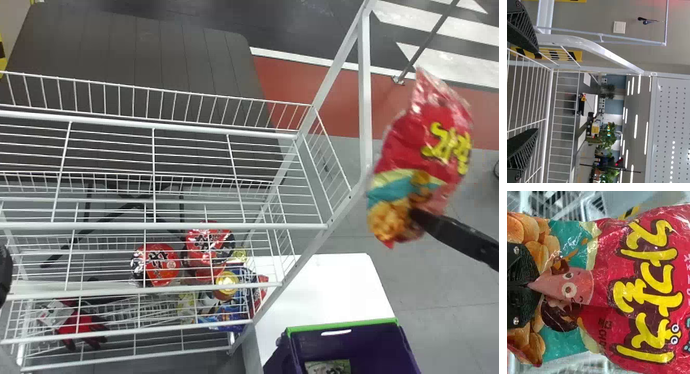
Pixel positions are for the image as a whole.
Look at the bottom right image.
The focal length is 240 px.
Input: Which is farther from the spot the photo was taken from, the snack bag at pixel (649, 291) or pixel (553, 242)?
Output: Pixel (553, 242).
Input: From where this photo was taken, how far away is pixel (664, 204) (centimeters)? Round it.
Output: 201cm.
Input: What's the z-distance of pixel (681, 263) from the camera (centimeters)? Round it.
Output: 18cm.
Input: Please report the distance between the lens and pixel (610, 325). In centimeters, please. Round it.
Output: 17cm.
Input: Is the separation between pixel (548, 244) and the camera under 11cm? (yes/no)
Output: No.
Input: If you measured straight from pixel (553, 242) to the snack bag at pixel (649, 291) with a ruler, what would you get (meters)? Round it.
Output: 0.09m.
